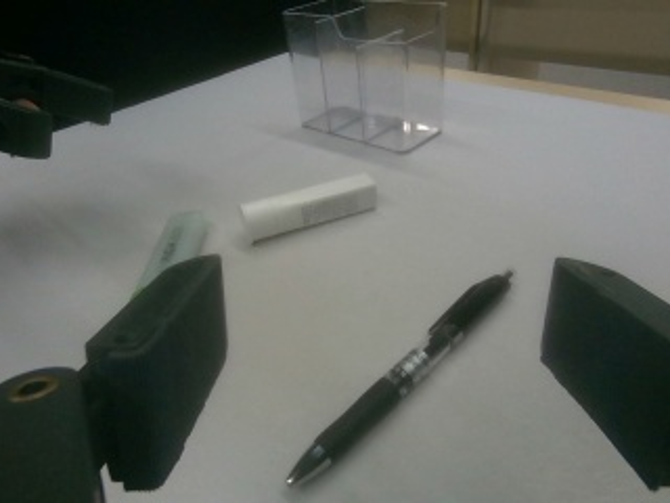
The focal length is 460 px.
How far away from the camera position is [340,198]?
0.961ft

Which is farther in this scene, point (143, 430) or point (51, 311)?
point (51, 311)

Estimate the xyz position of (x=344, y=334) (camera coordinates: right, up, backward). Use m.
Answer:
(0.005, -0.040, -0.221)

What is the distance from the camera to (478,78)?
565 millimetres

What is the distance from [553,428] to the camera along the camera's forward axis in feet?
0.561

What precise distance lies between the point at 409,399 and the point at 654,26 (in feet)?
5.394

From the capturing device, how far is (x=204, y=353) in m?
0.088

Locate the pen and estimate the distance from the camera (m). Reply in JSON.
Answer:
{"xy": [403, 378], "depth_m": 0.185}

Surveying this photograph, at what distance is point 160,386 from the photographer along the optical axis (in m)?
0.069

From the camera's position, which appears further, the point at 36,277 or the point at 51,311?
the point at 36,277

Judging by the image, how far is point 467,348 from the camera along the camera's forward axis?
0.205 metres

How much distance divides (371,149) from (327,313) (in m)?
0.194

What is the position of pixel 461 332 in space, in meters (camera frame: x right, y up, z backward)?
(0.058, -0.037, -0.206)

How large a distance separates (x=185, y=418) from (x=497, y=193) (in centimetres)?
27.6

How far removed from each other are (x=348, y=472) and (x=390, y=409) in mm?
30

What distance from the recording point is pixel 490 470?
0.161m

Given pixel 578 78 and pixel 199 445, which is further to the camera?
pixel 578 78

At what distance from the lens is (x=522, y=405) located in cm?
18.0

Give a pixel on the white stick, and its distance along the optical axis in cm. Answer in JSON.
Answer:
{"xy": [308, 208], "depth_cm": 28.8}
